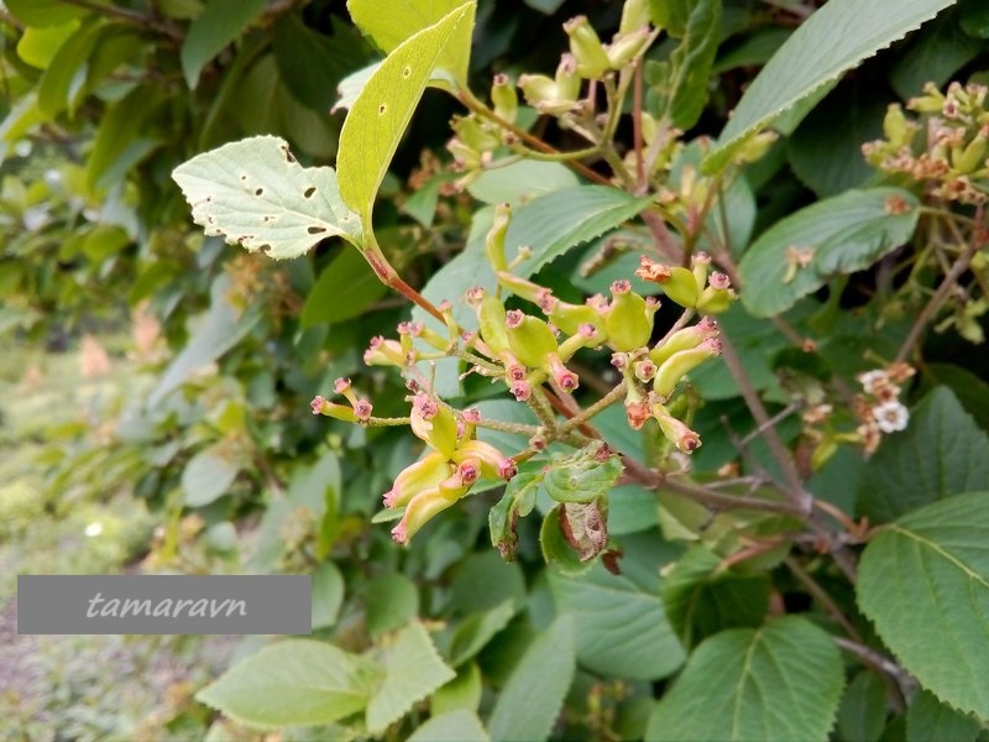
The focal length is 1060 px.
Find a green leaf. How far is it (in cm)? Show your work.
Location: (266, 198)
Edge pixels: (174, 171), (360, 230)
Size in pixels = √((360 − 174)² + (230 − 171)²) = 195 px
Actual size ≈ 3.3 cm
Distance from the camera = focal length × actual size ÷ size in pixels = 1060 × 3.3 ÷ 195 = 17.9 cm
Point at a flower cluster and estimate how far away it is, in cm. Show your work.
Location: (538, 371)
Edge pixels: (315, 412), (734, 293)
Size in pixels = √((734 − 315)² + (412 − 293)²) = 436 px
Actual size ≈ 6.9 cm
Distance from the camera = focal length × actual size ÷ size in pixels = 1060 × 6.9 ÷ 436 = 16.8 cm
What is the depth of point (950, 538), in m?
0.223
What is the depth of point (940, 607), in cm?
21.3
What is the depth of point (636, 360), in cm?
16.8
